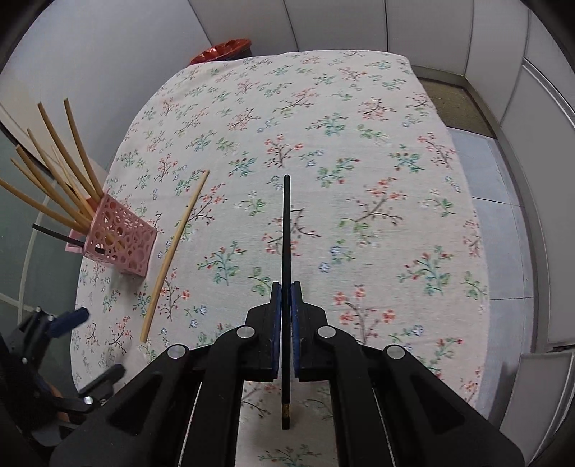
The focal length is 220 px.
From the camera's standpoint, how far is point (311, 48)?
70.8 cm

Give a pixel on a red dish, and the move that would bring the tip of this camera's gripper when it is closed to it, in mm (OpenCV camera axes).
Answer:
(223, 50), offset (-274, -819, 540)

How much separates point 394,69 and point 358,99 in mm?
138

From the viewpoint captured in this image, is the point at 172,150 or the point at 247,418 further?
the point at 172,150

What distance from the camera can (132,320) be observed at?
0.217 m

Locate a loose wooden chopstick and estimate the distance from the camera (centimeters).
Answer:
(173, 246), 24.0 centimeters

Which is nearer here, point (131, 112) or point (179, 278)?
point (179, 278)

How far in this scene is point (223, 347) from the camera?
0.230 feet

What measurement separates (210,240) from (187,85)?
433 millimetres

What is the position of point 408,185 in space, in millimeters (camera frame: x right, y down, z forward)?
(125, -51, 201)

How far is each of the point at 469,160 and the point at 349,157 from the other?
61.8cm

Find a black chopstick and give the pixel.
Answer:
(286,230)

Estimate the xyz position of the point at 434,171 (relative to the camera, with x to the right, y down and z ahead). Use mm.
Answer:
(162, -70, 198)

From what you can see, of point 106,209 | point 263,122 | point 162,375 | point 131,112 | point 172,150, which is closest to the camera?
point 162,375

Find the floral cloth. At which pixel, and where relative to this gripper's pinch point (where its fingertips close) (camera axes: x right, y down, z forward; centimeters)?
(359, 144), offset (8.5, -14.4, 10.9)

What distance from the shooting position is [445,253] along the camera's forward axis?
16.4 cm

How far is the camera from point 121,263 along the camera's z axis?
202mm

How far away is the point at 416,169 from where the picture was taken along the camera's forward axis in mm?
206

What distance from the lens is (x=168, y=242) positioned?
25.1 centimetres

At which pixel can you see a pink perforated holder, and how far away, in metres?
(120, 237), 0.202 metres

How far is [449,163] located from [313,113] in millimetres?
192

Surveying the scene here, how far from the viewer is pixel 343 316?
17.0 cm
